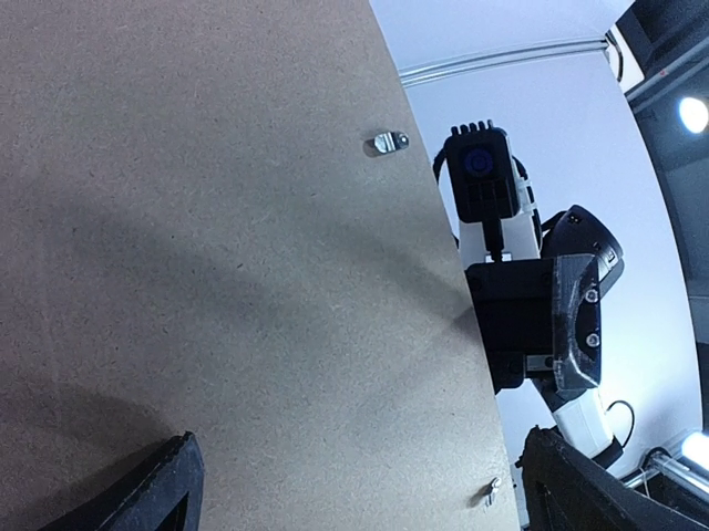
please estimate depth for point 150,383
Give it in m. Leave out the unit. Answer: 0.096
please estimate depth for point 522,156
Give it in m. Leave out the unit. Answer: 0.731
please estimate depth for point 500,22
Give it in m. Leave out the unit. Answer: 0.605
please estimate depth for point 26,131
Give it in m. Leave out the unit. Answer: 0.084
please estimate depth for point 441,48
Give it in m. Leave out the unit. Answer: 0.665
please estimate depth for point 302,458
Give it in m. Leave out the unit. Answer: 0.120
